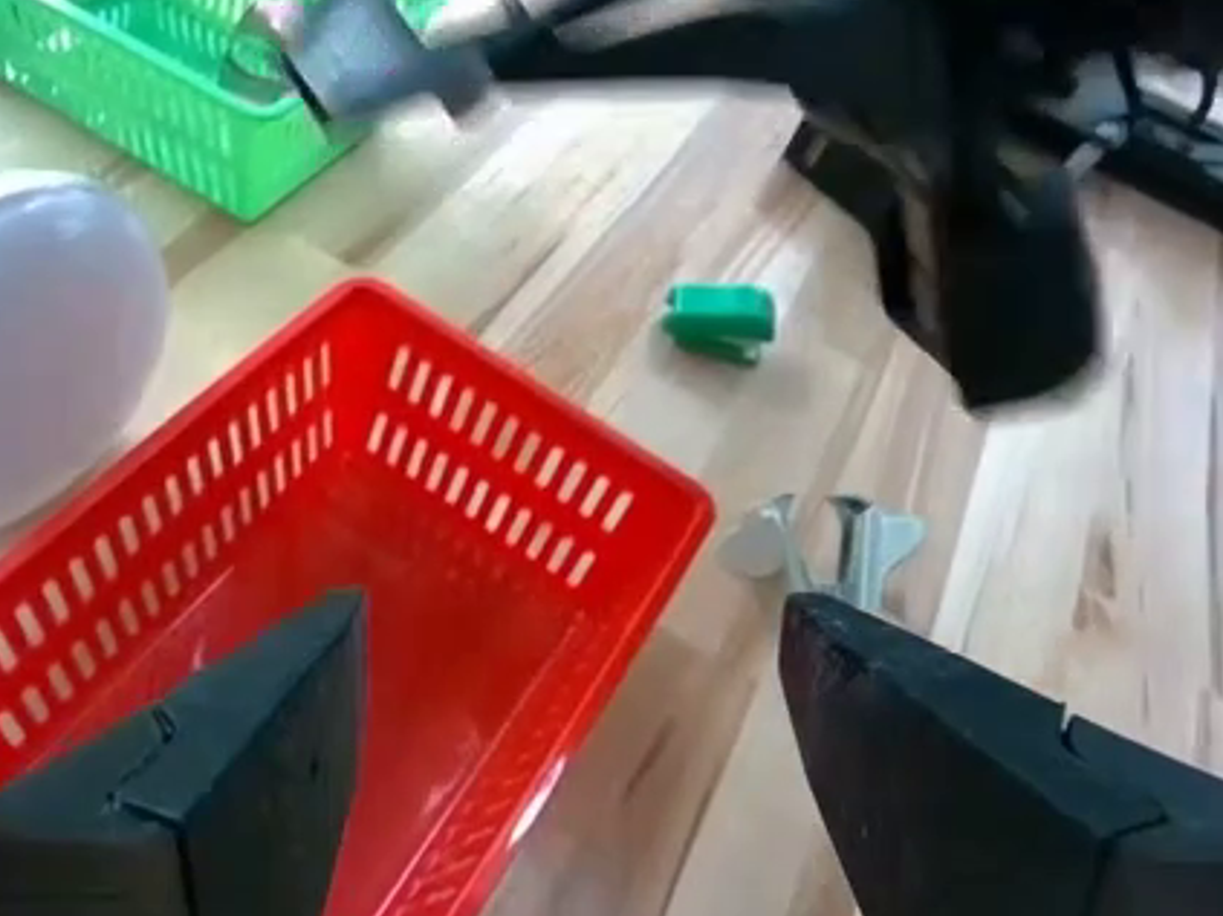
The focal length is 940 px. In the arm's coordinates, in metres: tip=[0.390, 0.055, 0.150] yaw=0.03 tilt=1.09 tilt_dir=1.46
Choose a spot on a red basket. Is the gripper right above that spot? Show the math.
Red basket: at (345, 538)
Where the gripper would land: (422, 907)
Offset right in the image ≈ -0.022 m
Offset up in the image ≈ 0.109 m
Image right, in the arm's axes = (cos(yaw), sin(yaw)) = (cos(0.03), sin(0.03)) = (1.000, 0.030)
Image up, in the arm's axes = (-sin(yaw), cos(yaw)) = (-0.030, 1.000)
Move = offset right × image right + offset up × image up = -0.022 × (1.000, 0.030) + 0.109 × (-0.030, 1.000) = (-0.025, 0.108) m
New position = tip + move = (0.390, 0.055) + (-0.025, 0.108) = (0.365, 0.163) m
Distance to move = √((-0.025)² + 0.108²) = 0.111 m
Lined up (within 0.02 m)? 0.111 ≥ 0.02, so no
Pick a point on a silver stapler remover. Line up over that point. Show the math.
Silver stapler remover: at (857, 556)
Where the gripper would land: (422, 907)
Offset right in the image ≈ 0.129 m
Offset up in the image ≈ 0.113 m
Image right, in the arm's axes = (cos(yaw), sin(yaw)) = (cos(0.03), sin(0.03)) = (1.000, 0.030)
Image up, in the arm's axes = (-sin(yaw), cos(yaw)) = (-0.030, 1.000)
Move = offset right × image right + offset up × image up = 0.129 × (1.000, 0.030) + 0.113 × (-0.030, 1.000) = (0.126, 0.117) m
New position = tip + move = (0.390, 0.055) + (0.126, 0.117) = (0.516, 0.172) m
Distance to move = √(0.126² + 0.117²) = 0.172 m
Lined up before the move (within 0.02 m)? 0.172 ≥ 0.02, so no
